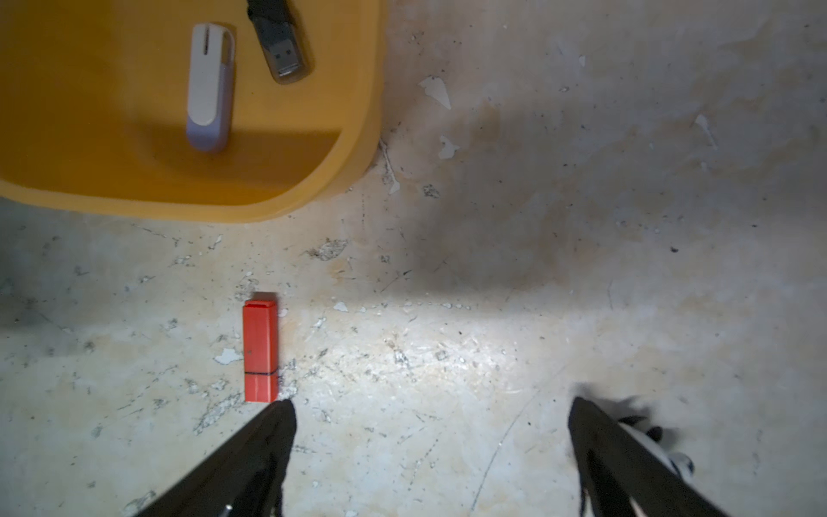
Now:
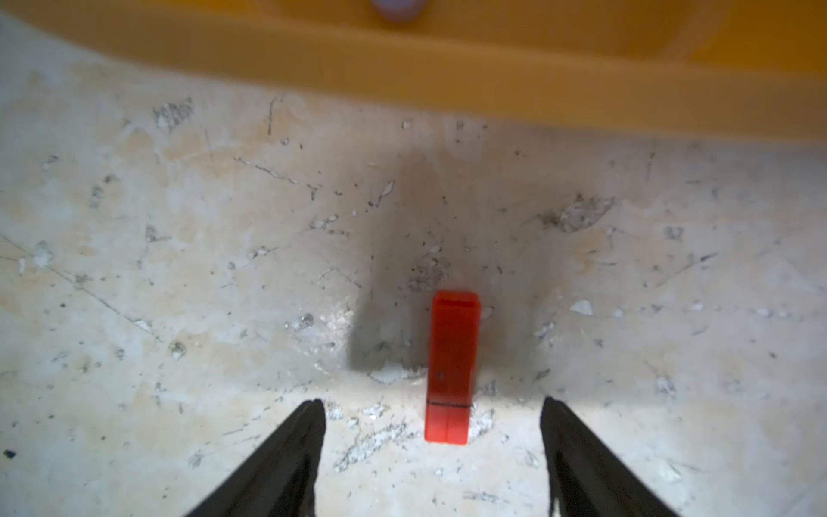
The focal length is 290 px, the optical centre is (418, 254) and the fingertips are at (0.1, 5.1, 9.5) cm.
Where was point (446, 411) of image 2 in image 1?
[256, 379]
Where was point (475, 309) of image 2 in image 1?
[270, 310]
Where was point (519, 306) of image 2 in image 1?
[303, 307]
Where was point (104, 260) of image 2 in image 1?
[46, 288]
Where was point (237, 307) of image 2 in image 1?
[129, 316]
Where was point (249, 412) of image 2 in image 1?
[135, 391]
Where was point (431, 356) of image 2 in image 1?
[244, 341]
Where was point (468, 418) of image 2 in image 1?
[277, 385]
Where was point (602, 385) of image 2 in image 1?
[361, 358]
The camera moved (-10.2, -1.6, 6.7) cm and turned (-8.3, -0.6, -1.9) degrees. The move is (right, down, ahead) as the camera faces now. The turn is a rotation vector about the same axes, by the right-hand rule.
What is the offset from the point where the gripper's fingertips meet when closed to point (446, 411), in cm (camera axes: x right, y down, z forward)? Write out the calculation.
Match in image 1: (256, 379)
Lens distortion: small
Without the rotation = (256, 379) rotated by (8.3, 0.6, 1.9) degrees = (264, 326)
Shift in x = 264 − 446 = -182 px
Pixels from centre = 264 − 418 = -154 px
Depth = (focal length × move right − pixels from centre × move ahead) ÷ shift = (290 × (-10.2) − (-154) × 6.7) ÷ (-182) = (-2958 − (-1031.8)) ÷ (-182) = -1926.2 ÷ (-182) = 10.6 cm
Right of the camera ≈ 1.0 cm
Down from the camera ≈ 5.3 cm
Offset = (right, down, depth) − fingertips = (1.0, 5.3, 10.6) − (0.1, 5.1, 9.5) = (0.9, 0.2, 1.1) cm
If I closed now, would that point be between the fingertips? maybe
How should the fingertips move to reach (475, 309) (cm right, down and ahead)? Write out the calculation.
Match in image 1: (270, 310)
Lens distortion: small
Without the rotation = (270, 310) rotated by (8.3, 0.6, 1.9) degrees = (275, 262)
Shift in x = 275 − 475 = -200 px
Pixels from centre = 275 − 418 = -143 px
Depth = (focal length × move right − pixels from centre × move ahead) ÷ shift = (290 × (-10.2) − (-143) × 6.7) ÷ (-200) = (-2958 − (-958.1)) ÷ (-200) = -1999.9 ÷ (-200) = 10.0 cm
Right of the camera = (x − centre x) × depth ÷ focal length = (475 − 418) × 10.0 ÷ 290 = 2.0 cm
Down from the camera = (y − centre y) × depth ÷ focal length = (309 − 254) × 10.0 ÷ 290 = 1.9 cm
Offset = (right, down, depth) − fingertips = (2.0, 1.9, 10.0) − (0.1, 5.1, 9.5) = (1.9, -3.2, 0.5) cm
If I closed now, would that point be between the fingertips? no
